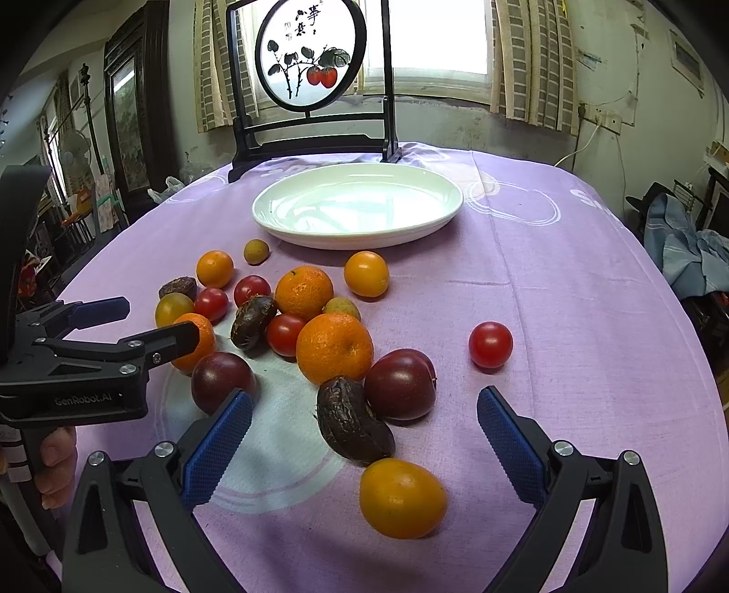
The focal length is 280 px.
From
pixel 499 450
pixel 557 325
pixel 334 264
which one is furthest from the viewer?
pixel 334 264

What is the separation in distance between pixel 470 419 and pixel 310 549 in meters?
0.113

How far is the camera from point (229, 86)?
2.739 ft

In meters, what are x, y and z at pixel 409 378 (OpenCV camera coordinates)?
(0.021, 0.033, 0.134)

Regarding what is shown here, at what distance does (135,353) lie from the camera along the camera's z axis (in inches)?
3.53

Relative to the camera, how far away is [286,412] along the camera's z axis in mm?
157

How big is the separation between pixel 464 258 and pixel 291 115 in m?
1.162

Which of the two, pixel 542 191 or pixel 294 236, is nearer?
pixel 294 236

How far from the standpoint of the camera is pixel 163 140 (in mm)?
1052

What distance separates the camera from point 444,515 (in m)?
0.094

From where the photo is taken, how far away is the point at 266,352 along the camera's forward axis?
0.190 meters

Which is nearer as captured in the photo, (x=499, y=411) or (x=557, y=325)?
(x=499, y=411)

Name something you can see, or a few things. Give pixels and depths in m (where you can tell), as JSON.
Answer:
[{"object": "white plate", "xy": [410, 227], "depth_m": 0.234}, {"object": "worktop", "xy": [569, 319], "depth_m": 0.191}, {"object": "window", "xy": [428, 41]}]

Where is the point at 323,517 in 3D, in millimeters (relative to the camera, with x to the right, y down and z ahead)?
(-21, 103, 111)

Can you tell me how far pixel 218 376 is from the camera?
0.137 metres

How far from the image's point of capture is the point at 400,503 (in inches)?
3.55

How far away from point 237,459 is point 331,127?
124.1 cm

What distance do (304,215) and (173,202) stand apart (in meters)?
0.350
